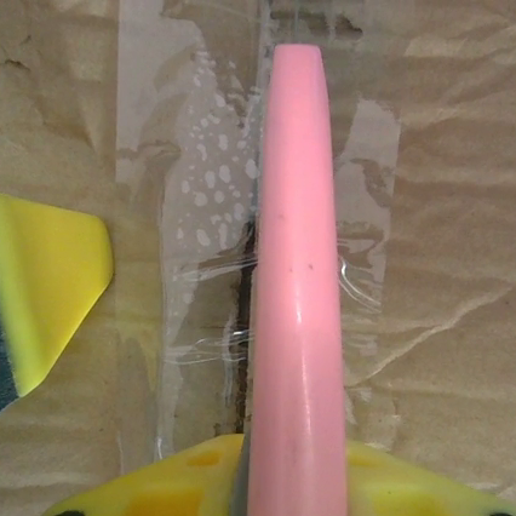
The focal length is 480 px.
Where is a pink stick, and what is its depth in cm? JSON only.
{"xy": [297, 497], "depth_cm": 5.7}
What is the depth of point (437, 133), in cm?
9.7
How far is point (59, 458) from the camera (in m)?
0.104
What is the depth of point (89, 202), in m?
0.104
